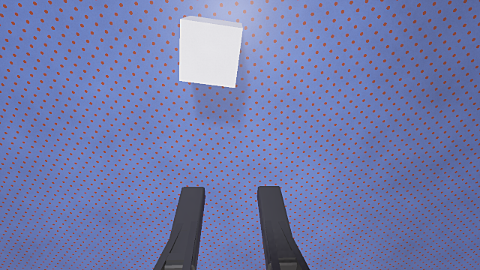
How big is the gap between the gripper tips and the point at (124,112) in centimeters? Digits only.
17.5

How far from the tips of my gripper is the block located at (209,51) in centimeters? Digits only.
10.5

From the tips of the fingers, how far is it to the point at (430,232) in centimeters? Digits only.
35.5

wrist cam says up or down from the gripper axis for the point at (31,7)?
up

